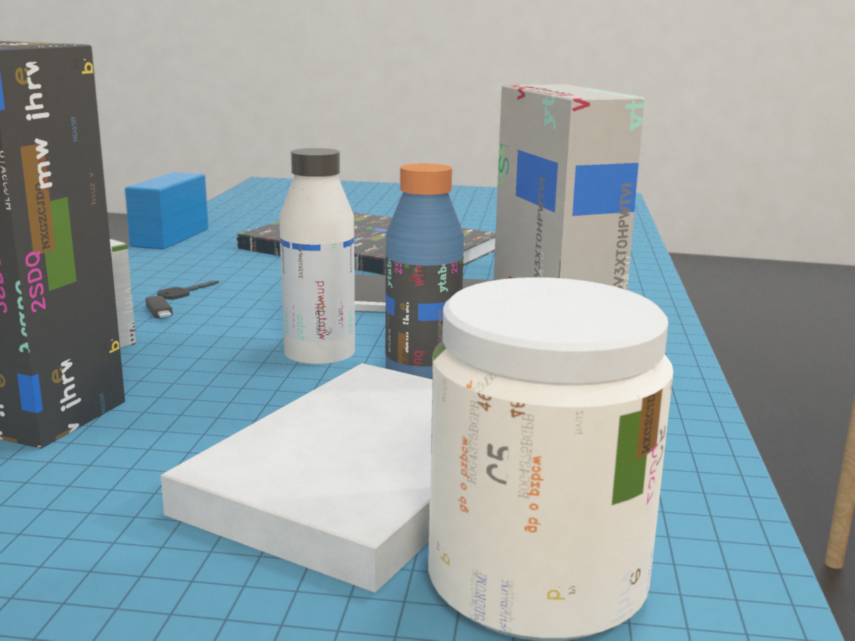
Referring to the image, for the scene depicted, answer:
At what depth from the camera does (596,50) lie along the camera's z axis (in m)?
3.324

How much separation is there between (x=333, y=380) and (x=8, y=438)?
169mm

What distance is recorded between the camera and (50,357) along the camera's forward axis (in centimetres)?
47.0

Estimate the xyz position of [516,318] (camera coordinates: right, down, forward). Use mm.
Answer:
(31, -1, 323)

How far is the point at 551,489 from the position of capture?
310mm

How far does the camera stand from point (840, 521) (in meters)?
1.493

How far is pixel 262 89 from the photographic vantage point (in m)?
3.648

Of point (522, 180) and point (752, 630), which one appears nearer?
point (752, 630)

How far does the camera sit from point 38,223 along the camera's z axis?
1.478 feet

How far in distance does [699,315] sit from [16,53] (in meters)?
2.553

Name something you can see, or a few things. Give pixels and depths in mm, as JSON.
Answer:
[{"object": "box", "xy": [322, 478], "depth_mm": 405}]

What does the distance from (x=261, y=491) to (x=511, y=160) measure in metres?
0.243

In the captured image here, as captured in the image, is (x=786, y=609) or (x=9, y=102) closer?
(x=786, y=609)

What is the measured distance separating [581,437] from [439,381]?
2.18 inches

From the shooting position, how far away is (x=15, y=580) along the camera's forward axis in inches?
14.44

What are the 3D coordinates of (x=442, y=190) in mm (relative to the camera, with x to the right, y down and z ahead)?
(8, -74, 529)

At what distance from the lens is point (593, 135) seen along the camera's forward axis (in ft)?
1.542

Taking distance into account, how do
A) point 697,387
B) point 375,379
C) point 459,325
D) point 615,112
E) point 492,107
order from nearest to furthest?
point 459,325 < point 615,112 < point 375,379 < point 697,387 < point 492,107
